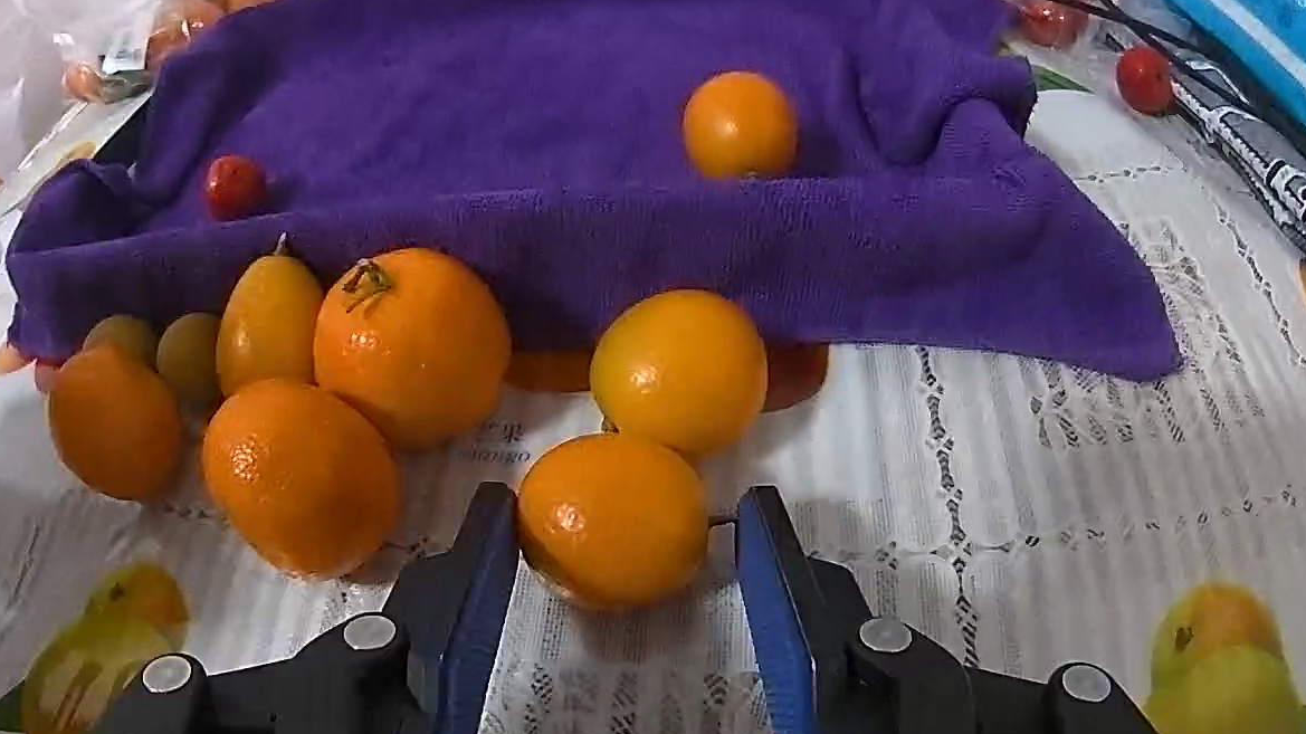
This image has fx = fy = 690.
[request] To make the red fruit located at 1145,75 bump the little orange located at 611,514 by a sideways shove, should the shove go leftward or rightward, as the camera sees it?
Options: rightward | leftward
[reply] leftward
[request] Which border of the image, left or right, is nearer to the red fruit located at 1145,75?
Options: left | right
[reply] right
